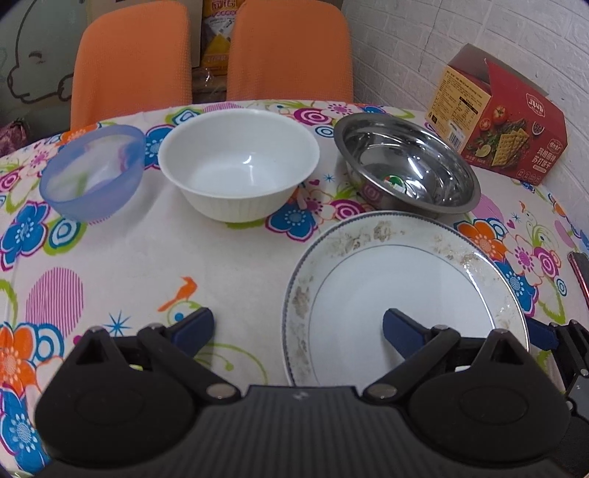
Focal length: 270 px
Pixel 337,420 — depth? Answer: 49 mm
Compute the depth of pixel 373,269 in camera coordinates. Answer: 181 mm
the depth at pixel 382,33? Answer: 697 mm
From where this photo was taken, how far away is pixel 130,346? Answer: 79 mm
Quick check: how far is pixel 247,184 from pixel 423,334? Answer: 176 mm
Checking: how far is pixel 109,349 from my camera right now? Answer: 67 mm
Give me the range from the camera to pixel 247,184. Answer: 222 mm
